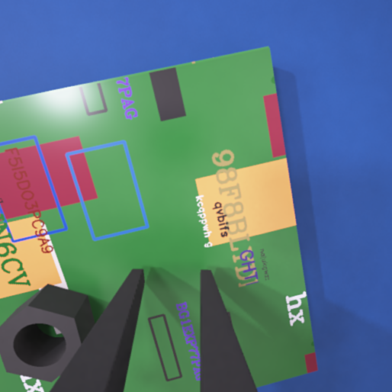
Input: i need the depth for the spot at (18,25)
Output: Around 11.8 cm.
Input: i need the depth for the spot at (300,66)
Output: Around 13.1 cm.
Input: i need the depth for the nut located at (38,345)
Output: Around 12.0 cm.
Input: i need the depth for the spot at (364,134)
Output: Around 14.1 cm.
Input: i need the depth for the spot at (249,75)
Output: Around 11.0 cm.
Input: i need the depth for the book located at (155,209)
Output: Around 11.9 cm.
